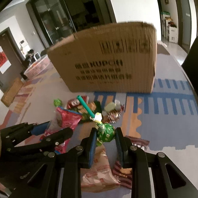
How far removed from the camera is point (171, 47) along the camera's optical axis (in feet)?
5.900

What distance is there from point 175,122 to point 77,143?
207 mm

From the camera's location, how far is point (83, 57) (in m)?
0.170

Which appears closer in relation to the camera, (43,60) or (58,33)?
(43,60)

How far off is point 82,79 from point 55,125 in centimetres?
12.7

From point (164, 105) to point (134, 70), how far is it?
101 mm

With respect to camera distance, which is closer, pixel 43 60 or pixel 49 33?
pixel 43 60

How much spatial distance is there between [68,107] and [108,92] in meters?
0.109

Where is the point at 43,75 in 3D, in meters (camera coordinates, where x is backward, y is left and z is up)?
(-0.510, 0.355, 0.153)

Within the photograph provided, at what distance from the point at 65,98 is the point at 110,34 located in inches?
8.81

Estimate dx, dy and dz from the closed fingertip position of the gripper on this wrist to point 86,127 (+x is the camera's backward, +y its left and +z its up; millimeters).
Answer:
(-68, 39, -17)

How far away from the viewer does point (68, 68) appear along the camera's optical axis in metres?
0.204

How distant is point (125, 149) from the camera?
69mm

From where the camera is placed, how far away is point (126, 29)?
0.345ft

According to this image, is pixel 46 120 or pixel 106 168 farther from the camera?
pixel 46 120

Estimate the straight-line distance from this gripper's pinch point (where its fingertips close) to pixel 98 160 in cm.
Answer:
5.1

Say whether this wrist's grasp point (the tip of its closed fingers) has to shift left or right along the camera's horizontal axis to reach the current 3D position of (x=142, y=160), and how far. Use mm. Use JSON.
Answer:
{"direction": "right", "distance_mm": 20}

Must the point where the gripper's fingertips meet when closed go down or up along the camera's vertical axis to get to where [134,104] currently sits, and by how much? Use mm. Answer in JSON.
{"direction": "up", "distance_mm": 34}

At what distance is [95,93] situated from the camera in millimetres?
254

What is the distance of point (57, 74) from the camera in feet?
1.392

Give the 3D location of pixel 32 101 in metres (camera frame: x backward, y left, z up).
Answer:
(-0.356, 0.308, -0.004)

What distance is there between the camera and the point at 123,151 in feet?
0.218

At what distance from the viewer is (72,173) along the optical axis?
0.044 meters

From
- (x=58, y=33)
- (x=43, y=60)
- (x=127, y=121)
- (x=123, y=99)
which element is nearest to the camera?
(x=127, y=121)

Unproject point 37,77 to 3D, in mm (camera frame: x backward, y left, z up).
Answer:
(-544, 431, 158)

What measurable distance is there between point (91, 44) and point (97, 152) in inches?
7.18

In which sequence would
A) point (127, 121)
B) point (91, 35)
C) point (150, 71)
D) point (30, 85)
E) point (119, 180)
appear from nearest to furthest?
point (119, 180)
point (91, 35)
point (150, 71)
point (127, 121)
point (30, 85)
